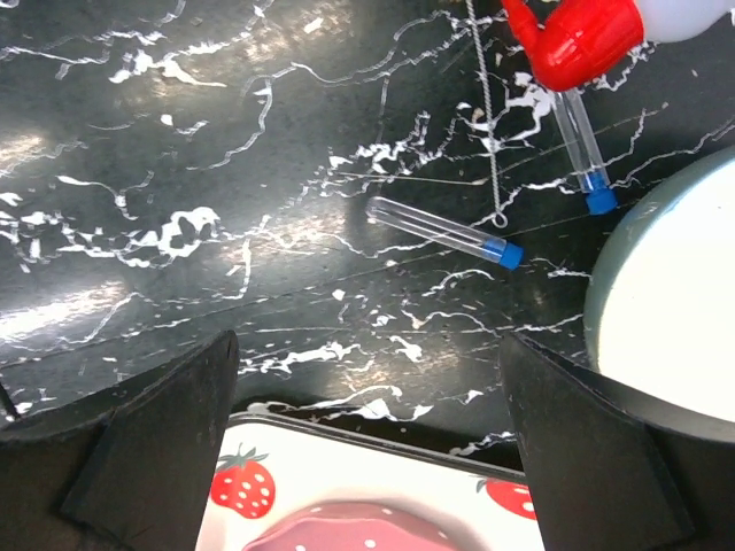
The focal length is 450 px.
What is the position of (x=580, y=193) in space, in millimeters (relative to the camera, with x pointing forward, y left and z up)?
(234, -109, 46)

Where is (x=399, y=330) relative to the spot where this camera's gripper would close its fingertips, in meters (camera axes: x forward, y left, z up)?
(0.120, -0.018, -0.010)

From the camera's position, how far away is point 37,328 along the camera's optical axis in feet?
0.98

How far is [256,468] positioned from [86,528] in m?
0.26

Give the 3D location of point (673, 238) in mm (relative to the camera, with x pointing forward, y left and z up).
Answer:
(165, -112, 16)

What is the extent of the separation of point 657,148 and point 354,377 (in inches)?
8.20

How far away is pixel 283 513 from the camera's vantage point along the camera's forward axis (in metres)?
0.32

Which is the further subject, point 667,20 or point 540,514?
point 667,20

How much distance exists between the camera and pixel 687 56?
0.689 feet

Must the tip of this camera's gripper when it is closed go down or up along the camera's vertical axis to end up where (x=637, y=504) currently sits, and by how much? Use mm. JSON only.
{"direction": "down", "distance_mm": 17}

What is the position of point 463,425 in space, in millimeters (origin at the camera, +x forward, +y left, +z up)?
(284, -58, -92)

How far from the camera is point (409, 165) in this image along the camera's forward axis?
0.24 m

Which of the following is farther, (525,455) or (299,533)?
(299,533)

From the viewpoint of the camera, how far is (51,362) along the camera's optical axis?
307 mm

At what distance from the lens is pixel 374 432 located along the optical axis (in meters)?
0.29

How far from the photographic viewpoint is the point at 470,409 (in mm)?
280

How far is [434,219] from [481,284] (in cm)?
4.6

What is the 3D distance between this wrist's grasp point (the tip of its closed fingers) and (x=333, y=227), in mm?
118

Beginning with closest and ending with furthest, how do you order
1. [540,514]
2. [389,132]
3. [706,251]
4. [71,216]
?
[540,514]
[706,251]
[389,132]
[71,216]

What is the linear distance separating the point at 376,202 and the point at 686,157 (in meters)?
0.16

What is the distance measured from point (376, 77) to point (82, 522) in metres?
0.22

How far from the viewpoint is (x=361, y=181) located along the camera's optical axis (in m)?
0.24

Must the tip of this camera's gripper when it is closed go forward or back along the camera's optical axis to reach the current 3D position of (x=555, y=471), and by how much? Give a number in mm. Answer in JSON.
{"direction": "back", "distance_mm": 46}

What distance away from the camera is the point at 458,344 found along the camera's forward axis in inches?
10.54

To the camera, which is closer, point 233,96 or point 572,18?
point 572,18

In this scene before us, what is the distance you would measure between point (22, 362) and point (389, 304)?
262 mm

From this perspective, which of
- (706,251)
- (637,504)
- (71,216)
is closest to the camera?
(637,504)
